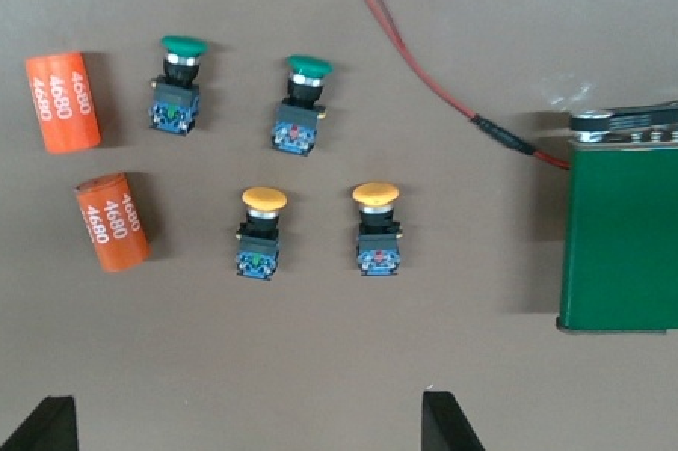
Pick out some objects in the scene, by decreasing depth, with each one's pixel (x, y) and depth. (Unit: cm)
orange cylinder: [107, 208]; 51.1 cm
yellow push button: [261, 199]; 51.0 cm
yellow push button: [375, 195]; 49.8 cm
orange cylinder: [59, 85]; 48.0 cm
green push button: [175, 44]; 47.1 cm
green push button: [308, 67]; 46.9 cm

